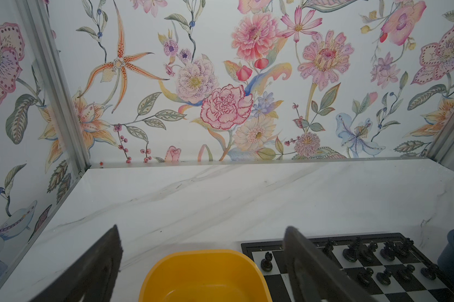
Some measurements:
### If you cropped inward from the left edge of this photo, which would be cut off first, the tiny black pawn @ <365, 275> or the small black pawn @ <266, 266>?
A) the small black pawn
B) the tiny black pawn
A) the small black pawn

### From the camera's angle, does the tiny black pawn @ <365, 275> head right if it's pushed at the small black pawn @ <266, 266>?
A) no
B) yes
A) no

